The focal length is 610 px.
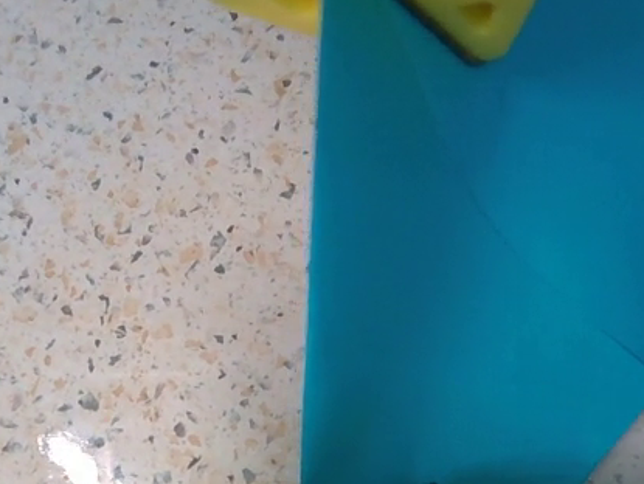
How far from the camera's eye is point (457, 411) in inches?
3.94

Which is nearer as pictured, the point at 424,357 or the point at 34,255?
the point at 424,357

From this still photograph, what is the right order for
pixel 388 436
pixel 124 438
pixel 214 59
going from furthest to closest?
pixel 214 59, pixel 124 438, pixel 388 436

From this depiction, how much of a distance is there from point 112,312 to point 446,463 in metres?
0.074

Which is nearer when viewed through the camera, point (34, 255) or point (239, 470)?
point (239, 470)

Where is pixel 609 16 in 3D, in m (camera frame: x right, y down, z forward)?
(0.055, -0.043, 0.118)

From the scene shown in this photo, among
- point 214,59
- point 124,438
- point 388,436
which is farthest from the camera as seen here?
point 214,59

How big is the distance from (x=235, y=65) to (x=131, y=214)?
0.133ft

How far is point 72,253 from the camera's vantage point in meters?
0.134

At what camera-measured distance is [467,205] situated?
10.6cm

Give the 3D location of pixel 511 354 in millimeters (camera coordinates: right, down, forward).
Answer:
(33, 20, 103)

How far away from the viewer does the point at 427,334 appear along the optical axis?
98mm

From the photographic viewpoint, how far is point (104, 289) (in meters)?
0.129

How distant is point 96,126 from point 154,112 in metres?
0.014

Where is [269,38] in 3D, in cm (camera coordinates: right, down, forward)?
(-1.2, -4.6, 14.1)

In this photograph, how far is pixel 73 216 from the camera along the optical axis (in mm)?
137

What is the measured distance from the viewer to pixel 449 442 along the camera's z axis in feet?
0.325

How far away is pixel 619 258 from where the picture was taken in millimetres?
106

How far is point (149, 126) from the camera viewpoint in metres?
0.140

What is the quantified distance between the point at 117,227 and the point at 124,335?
0.024 meters

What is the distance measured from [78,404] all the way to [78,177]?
5.1 cm

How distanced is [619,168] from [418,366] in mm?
53

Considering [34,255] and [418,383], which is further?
[34,255]
